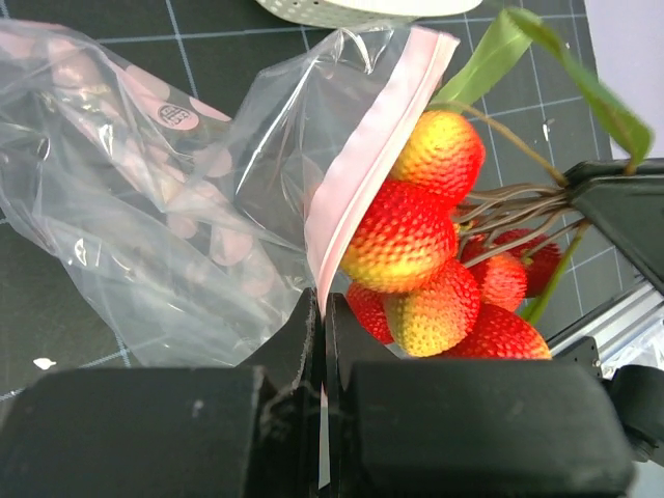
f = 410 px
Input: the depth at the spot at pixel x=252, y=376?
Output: I'd say 1.4 inches.
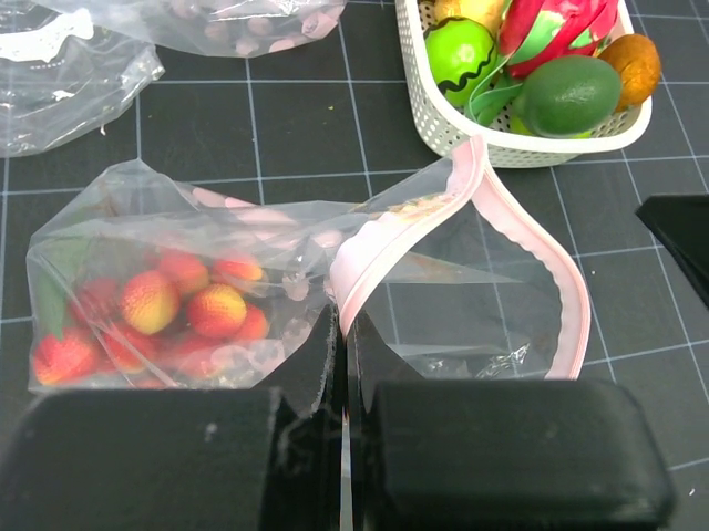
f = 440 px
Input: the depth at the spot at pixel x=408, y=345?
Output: I'd say 15.4 inches.
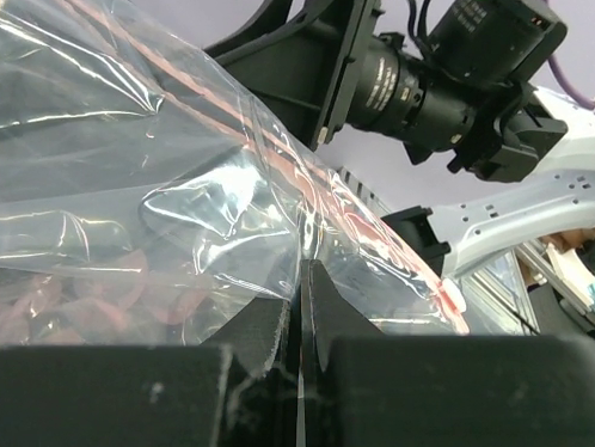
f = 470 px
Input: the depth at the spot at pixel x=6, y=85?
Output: I'd say 6.9 inches.
